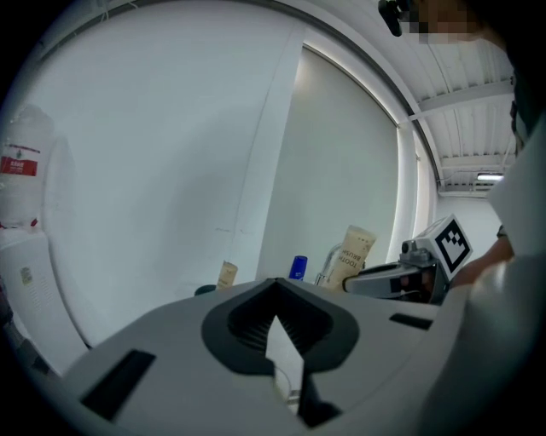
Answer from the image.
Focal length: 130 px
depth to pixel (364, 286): 138 millimetres
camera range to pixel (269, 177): 395 millimetres
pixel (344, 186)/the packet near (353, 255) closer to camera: The packet near (353, 255)
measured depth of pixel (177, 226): 317 millimetres
